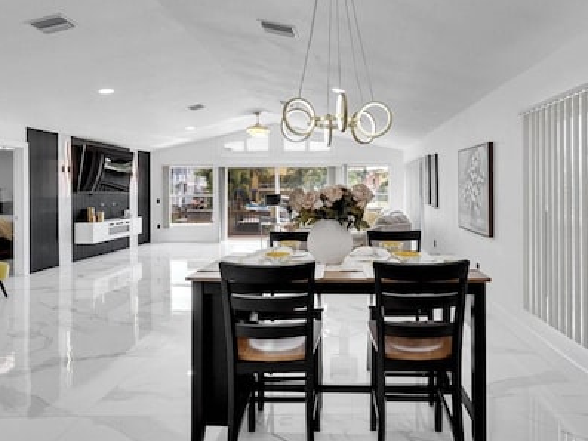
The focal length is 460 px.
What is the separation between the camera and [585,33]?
101 inches

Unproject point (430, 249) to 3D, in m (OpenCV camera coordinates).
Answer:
(2.39, 0.50, 7.90)

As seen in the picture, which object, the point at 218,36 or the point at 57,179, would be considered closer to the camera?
the point at 218,36

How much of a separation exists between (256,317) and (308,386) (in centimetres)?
74

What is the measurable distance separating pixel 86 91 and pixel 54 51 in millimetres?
1431

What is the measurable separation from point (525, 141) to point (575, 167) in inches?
34.4

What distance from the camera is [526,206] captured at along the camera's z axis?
3.54 meters

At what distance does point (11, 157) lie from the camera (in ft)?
31.9

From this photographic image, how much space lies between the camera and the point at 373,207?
1111 cm

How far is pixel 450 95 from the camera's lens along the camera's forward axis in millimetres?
4769

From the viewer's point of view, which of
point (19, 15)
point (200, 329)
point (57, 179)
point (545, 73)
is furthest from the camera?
point (57, 179)

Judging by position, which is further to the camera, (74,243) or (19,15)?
(74,243)

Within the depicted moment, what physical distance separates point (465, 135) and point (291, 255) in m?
3.48

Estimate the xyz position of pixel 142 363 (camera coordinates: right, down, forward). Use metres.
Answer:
(-1.08, 1.04, 3.66)

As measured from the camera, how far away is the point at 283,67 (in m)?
5.48

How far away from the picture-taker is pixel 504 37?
9.55 ft

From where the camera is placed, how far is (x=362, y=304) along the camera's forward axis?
16.9ft

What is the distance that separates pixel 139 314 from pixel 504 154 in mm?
3935

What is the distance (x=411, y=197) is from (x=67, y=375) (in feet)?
25.2

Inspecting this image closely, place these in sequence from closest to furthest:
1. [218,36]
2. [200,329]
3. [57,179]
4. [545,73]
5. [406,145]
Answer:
[200,329] → [545,73] → [218,36] → [57,179] → [406,145]

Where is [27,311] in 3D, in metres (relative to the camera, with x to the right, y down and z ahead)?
(-2.75, 0.93, 5.33)

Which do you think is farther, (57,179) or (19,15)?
(57,179)

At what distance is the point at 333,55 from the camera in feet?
14.5
